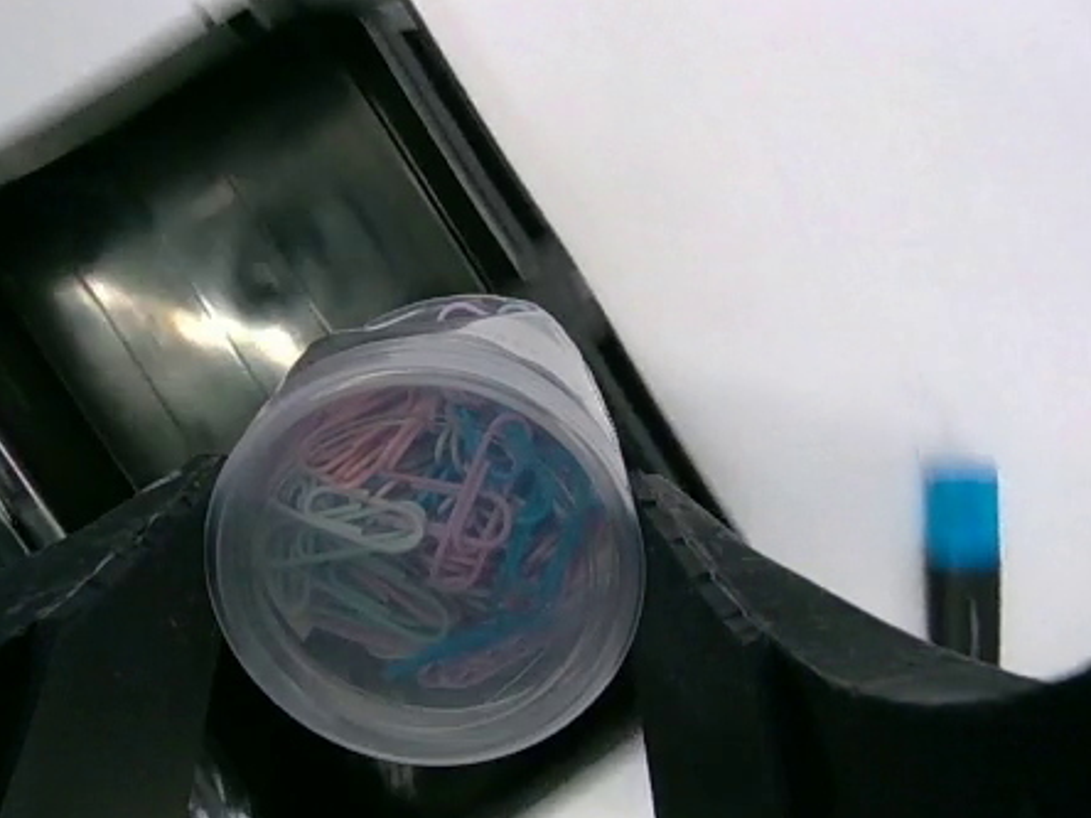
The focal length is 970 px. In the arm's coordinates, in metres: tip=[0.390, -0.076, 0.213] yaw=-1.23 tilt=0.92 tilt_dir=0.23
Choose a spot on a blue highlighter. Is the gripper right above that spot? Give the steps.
Blue highlighter: pixel (961, 487)
Spot straight below the gripper: (427, 487)
Gap right in the picture ~ 0.222 m
Gap up in the picture ~ -0.017 m
Picture right, in the arm's axes = (cos(yaw), sin(yaw)) = (cos(-1.23), sin(-1.23)) = (0.334, -0.942)
Picture up, in the arm's axes = (-sin(yaw), cos(yaw)) = (0.942, 0.334)
Move = gap right * picture right + gap up * picture up = 0.222 * (0.334, -0.942) + (-0.017) * (0.942, 0.334) = (0.058, -0.215) m
New position = tip + move = (0.390, -0.076) + (0.058, -0.215) = (0.448, -0.291) m
Length of the move = sqrt(0.058**2 + (-0.215)**2) = 0.223 m
Lined up (within 0.02 m)? 0.223 >= 0.02, so no
